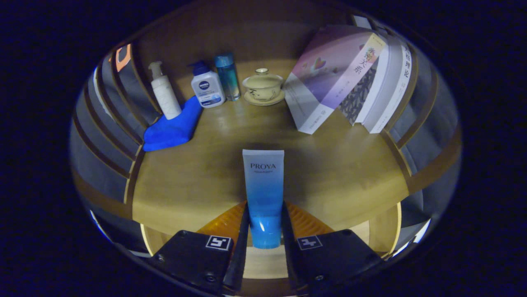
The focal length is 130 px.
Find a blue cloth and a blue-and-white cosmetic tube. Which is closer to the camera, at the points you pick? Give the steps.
Blue cloth: at (171, 132), depth ≈ 21.3 cm
Blue-and-white cosmetic tube: at (262, 161), depth ≈ 11.2 cm
Compare the depths: 11.2 < 21.3
Closer to the camera: blue-and-white cosmetic tube
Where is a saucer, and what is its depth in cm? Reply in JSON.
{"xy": [262, 103], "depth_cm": 25.0}
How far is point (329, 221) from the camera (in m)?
0.12
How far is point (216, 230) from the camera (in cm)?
7.4
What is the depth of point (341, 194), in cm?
14.3
